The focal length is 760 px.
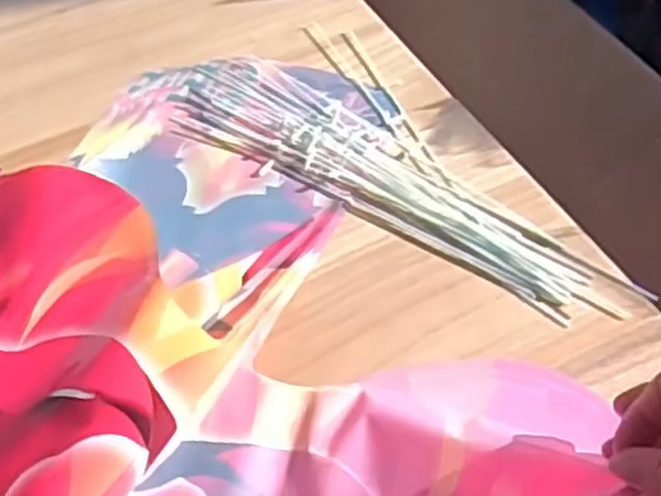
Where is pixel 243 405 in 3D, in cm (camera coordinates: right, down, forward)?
(-5.1, 9.3, 45.0)

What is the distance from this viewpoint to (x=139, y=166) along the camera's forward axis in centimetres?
59.4

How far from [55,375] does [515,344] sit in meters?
0.273

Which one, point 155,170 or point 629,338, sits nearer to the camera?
point 629,338

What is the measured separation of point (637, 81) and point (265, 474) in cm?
43.7

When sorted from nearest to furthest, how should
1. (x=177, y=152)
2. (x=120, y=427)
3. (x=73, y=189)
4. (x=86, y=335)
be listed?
1. (x=120, y=427)
2. (x=86, y=335)
3. (x=73, y=189)
4. (x=177, y=152)

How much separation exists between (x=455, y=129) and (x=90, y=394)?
328 millimetres

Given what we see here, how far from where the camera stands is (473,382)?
441 millimetres

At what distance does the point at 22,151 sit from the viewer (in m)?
0.618

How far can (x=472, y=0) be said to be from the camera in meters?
0.743

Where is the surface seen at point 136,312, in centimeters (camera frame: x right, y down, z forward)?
(-11.6, 3.9, 46.3)

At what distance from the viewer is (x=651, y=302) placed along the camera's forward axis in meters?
0.466

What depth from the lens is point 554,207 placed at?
20.55 inches

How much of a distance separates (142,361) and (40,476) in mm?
78

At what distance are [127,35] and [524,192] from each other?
41.5 centimetres

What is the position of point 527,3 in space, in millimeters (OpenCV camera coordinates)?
(188, -234, 716)

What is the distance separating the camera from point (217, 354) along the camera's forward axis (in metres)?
0.456

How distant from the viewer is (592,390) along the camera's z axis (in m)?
0.428

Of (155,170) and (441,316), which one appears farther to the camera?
(155,170)

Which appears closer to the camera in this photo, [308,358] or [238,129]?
[308,358]

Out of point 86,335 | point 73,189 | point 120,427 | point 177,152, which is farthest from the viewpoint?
point 177,152

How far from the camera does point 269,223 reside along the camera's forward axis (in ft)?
1.793

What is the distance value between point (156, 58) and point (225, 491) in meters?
0.431
